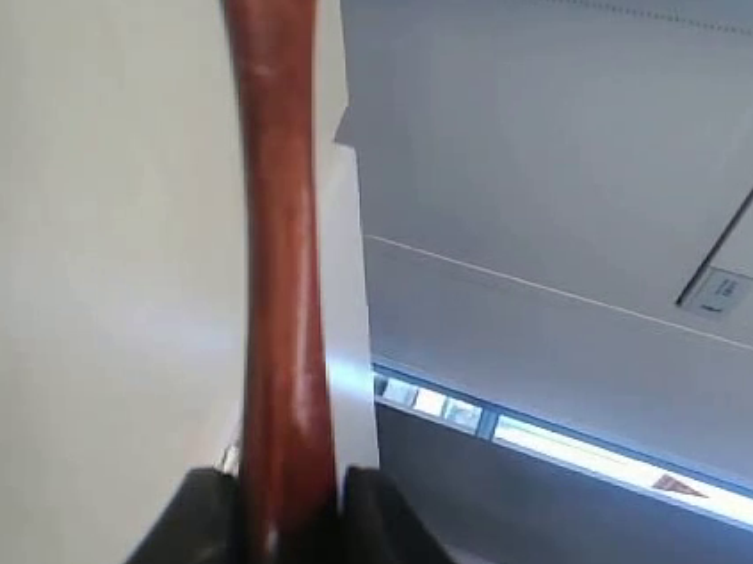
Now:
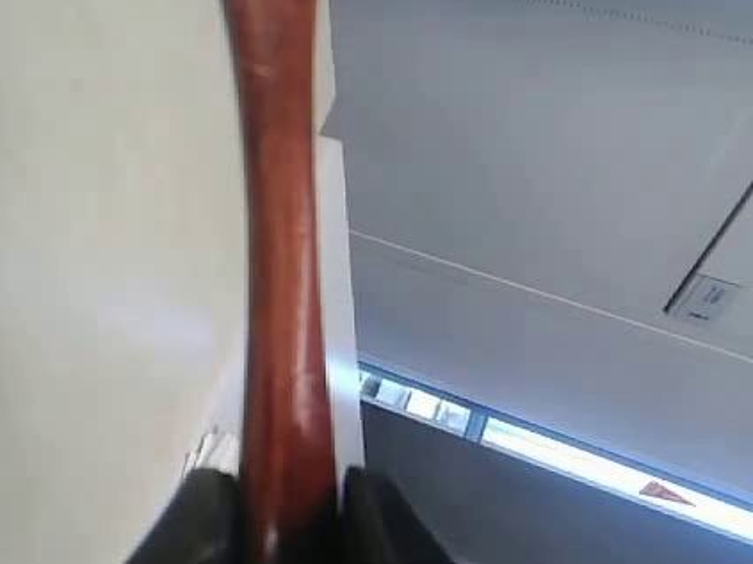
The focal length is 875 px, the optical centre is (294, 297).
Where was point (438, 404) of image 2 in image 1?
[446, 402]
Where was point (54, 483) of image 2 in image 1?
[88, 500]
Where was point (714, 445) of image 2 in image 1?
[728, 438]
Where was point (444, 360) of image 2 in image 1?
[454, 358]
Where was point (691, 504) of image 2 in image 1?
[703, 496]
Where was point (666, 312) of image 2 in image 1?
[678, 305]
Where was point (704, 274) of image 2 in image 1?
[715, 267]
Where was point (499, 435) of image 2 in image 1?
[510, 431]
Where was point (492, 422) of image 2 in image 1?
[503, 419]
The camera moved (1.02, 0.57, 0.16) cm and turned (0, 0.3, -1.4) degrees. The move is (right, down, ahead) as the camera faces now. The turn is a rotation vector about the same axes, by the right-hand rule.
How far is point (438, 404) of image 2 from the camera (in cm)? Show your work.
Match in image 1: (446, 402)
Lens distortion: small
With the camera's turn undone = (446, 402) rotated by (0, -0.3, 1.4) degrees = (439, 406)
Shift in y = 406 - 404 = 2 px, too small to triangulate
Depth: about 221.6 cm
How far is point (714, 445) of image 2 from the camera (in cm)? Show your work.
Match in image 1: (728, 438)
Lens distortion: small
With the camera's turn undone = (728, 438) rotated by (0, -0.3, 1.4) degrees = (719, 448)
Shift in x = 719 - 714 = 5 px, too small to triangulate
Depth: about 181.4 cm
